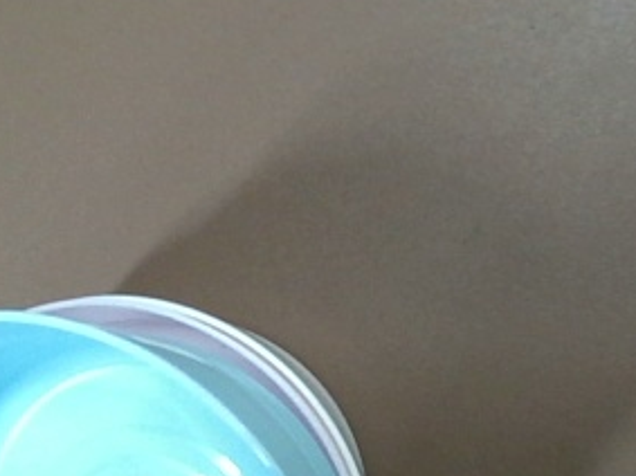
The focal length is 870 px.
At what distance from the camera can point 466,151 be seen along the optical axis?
0.742 feet

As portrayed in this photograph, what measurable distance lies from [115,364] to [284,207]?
0.235 feet

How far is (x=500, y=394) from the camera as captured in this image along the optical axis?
0.225 meters

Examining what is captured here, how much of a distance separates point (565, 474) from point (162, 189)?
0.134 meters

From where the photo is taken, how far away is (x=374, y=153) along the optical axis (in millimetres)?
232

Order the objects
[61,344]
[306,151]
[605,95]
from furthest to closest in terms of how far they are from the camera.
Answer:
[306,151], [605,95], [61,344]

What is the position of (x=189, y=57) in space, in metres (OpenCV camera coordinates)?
(-0.034, -0.049, 0.245)

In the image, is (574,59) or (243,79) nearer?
(574,59)

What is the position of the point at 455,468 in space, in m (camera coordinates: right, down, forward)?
(0.037, 0.062, 0.228)

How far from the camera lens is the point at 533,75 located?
0.726 feet

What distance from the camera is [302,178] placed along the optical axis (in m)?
0.238

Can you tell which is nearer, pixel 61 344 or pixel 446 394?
pixel 61 344

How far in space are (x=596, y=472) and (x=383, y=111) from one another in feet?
0.362

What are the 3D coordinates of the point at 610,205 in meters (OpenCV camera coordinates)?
(0.075, -0.008, 0.217)

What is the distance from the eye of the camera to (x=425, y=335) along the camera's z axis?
0.754 feet

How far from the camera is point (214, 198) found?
0.801 feet

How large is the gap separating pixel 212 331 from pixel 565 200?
0.312 feet

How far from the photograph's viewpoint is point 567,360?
22.0 cm

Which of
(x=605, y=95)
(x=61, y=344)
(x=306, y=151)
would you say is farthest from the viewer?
(x=306, y=151)

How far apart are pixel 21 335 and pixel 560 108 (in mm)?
138

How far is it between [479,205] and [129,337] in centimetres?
10.2

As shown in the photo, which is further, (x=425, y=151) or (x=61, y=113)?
(x=61, y=113)

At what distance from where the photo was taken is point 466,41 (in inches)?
8.88
